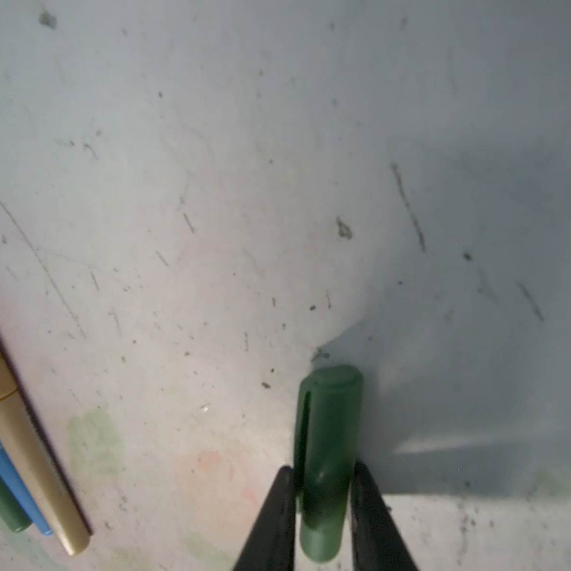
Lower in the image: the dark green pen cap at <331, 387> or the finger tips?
The finger tips.
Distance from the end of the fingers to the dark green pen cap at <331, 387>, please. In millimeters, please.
Approximately 33 mm.
